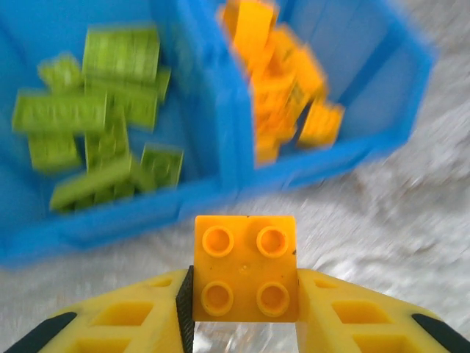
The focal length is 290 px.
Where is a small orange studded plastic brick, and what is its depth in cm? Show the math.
Location: (245, 257)
Edge pixels: (245, 216), (245, 321)
Span in pixels = 321 - 216 = 105 px
Real span ≈ 3.1 cm
Distance from the camera = focal length × real span / span in pixels = 290 × 3.1 / 105 = 8.6 cm
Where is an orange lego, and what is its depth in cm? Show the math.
Location: (320, 130)
Edge pixels: (305, 121), (338, 131)
Span in pixels = √((338 - 305)² + (131 - 121)²) = 34 px
Real span ≈ 3.3 cm
Distance from the camera = focal length × real span / span in pixels = 290 × 3.3 / 34 = 28.1 cm
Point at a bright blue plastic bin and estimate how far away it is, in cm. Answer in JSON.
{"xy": [376, 60], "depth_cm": 23.5}
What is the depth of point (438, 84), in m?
0.358
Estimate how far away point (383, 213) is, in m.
0.269
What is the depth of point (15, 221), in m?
0.175
